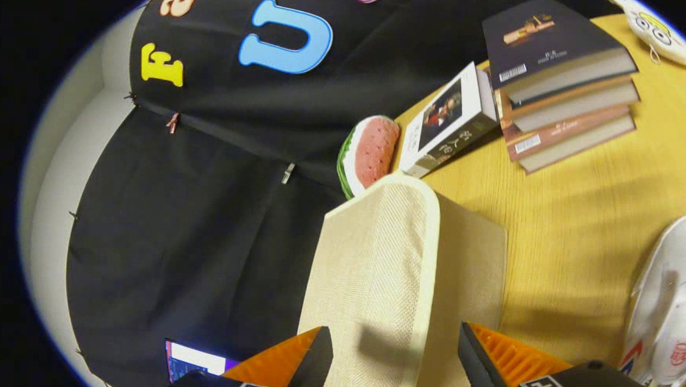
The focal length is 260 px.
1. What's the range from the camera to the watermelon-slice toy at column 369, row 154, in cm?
63.5
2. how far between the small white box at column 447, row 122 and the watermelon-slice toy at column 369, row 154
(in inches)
10.6
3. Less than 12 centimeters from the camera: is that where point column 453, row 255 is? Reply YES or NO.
NO.
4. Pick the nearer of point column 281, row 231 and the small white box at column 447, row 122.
small white box at column 447, row 122
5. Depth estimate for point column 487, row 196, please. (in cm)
32.6
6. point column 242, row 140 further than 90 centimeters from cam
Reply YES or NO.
YES.
